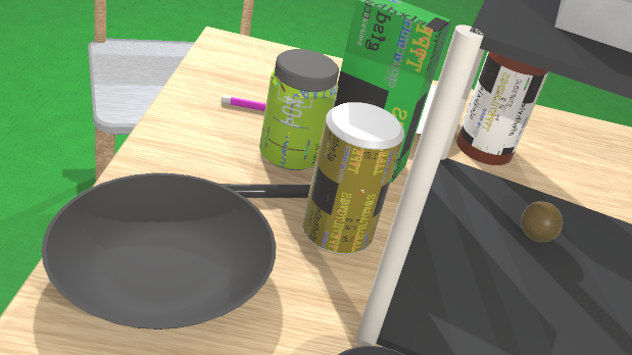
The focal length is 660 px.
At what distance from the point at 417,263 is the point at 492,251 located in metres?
0.083

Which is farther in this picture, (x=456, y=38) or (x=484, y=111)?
(x=484, y=111)

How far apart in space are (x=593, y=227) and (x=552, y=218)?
0.091 meters

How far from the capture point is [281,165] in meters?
0.662

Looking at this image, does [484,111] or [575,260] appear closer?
[575,260]

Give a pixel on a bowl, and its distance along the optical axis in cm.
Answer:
(158, 251), 54.5 cm

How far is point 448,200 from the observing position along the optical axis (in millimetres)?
665

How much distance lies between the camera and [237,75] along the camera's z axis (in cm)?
80.5

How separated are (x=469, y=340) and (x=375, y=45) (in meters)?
0.280

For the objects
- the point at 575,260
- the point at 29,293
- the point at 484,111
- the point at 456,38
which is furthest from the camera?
the point at 484,111

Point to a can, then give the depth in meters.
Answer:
(351, 176), 0.530 meters

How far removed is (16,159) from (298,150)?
165.0 cm

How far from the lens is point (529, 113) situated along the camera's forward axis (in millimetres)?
718

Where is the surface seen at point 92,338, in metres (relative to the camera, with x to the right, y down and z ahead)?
(-0.154, 0.111, 0.475)

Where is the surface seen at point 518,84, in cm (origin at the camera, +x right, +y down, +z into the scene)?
(21.5, -9.9, 68.4)

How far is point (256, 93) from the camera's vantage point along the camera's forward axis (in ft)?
2.560

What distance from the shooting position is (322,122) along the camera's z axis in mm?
640

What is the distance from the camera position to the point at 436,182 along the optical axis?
68.7 cm

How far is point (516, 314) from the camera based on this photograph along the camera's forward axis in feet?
1.809

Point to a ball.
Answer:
(541, 221)

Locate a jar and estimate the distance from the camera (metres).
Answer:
[297,107], 0.621 metres
